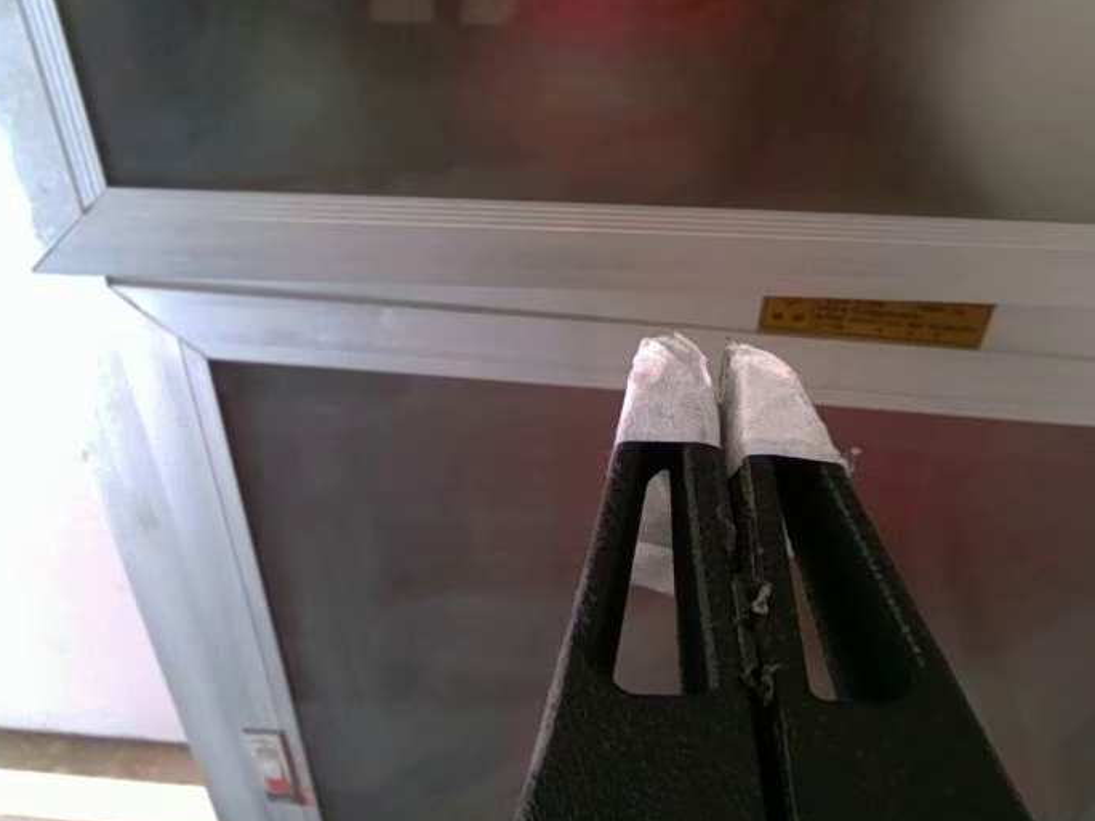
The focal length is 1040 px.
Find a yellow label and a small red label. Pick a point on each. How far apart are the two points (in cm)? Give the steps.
Yellow label: pixel (874, 320), depth: about 40.0 cm
Small red label: pixel (272, 762), depth: about 65.0 cm
Offset in the image plane: about 40.9 cm
Depth offset = 65.0 - 40.0 = 25.0 cm
Total distance = sqrt(offset in the image plane^2 + depth offset^2) = sqrt(40.9^2 + 25.0^2) = 47.9 cm
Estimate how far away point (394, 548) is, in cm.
51.4
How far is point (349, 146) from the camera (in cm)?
38.7
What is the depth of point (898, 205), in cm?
39.0
